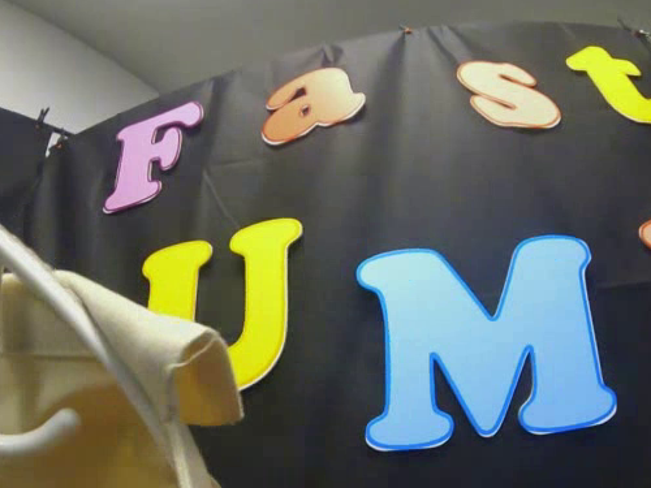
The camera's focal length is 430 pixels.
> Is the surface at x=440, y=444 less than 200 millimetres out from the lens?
No
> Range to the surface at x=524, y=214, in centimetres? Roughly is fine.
About 63 centimetres from the camera.
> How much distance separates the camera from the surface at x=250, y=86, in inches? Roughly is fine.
I'd estimate 38 inches.
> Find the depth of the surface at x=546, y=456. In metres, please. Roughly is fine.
Roughly 0.48 metres from the viewpoint.
